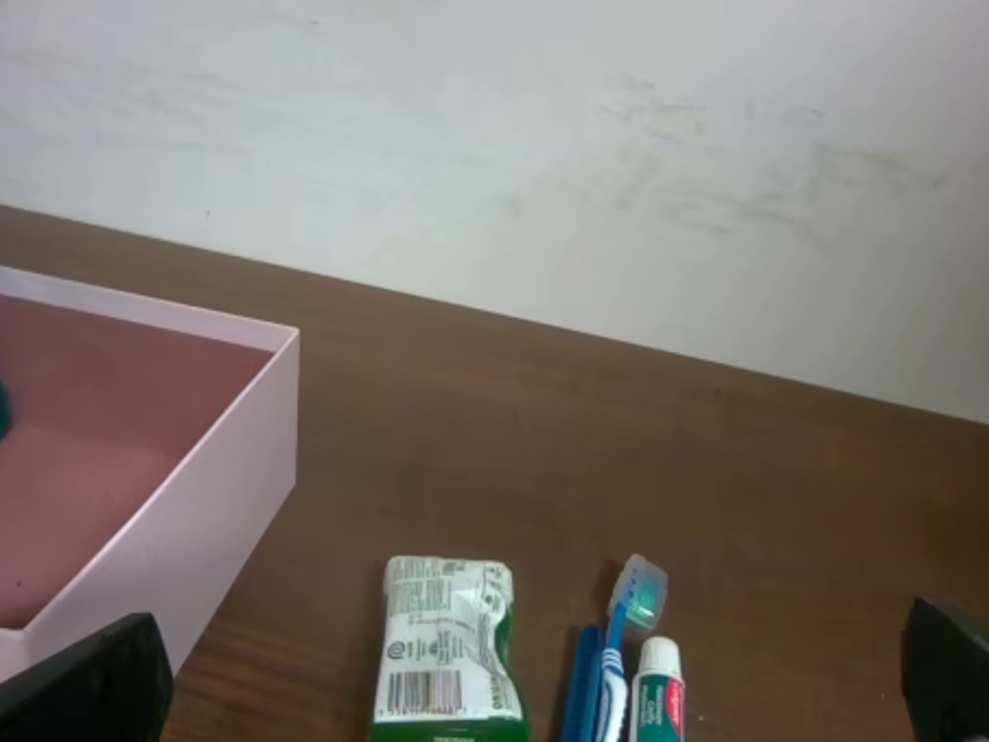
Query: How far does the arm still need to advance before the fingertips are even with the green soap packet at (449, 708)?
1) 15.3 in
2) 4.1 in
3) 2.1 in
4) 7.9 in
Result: 2) 4.1 in
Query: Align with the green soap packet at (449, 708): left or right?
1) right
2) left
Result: 2) left
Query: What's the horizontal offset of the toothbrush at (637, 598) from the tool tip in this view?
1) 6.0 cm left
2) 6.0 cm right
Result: 2) 6.0 cm right
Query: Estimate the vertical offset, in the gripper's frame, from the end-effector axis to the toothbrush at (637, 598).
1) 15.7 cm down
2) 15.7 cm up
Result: 1) 15.7 cm down
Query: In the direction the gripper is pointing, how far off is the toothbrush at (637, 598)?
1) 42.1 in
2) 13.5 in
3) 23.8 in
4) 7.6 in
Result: 4) 7.6 in
